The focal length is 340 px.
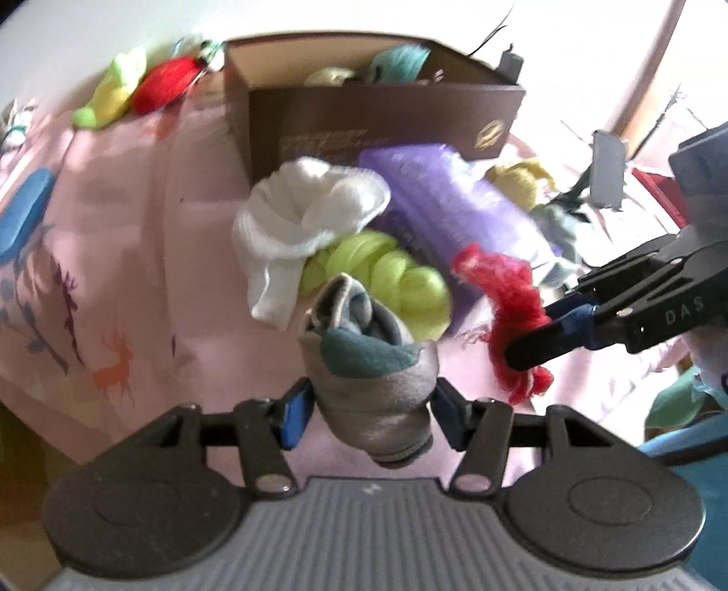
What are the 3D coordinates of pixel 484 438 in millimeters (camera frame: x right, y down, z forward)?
(27, 33, 76)

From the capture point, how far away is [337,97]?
229 millimetres

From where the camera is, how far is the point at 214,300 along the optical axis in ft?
0.730

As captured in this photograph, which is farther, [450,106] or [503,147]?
[503,147]

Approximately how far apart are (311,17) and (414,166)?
1.845 ft

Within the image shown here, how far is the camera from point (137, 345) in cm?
23.7

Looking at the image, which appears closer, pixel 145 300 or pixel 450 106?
pixel 145 300

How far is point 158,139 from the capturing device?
35.3 centimetres

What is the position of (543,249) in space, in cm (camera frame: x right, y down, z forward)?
(11.9, -3.8, 22.1)

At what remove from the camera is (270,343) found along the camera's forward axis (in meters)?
0.210

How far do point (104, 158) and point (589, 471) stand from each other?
1.736ft

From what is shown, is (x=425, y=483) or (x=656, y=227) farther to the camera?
(x=656, y=227)

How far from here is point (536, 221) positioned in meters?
0.300

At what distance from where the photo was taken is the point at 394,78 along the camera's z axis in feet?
1.163

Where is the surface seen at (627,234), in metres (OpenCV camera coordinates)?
(0.352, -0.095, 0.374)

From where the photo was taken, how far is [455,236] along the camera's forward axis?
0.689 feet

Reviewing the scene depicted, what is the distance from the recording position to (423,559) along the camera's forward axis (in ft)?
0.137

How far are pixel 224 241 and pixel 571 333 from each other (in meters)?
0.252

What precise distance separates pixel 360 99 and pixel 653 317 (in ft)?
0.821

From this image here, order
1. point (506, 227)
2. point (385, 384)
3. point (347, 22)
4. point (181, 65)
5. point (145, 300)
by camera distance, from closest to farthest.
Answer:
point (385, 384) → point (506, 227) → point (145, 300) → point (181, 65) → point (347, 22)

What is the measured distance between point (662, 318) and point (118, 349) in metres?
0.380

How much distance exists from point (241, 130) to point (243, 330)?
188mm

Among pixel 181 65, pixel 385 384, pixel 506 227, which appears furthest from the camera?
pixel 181 65
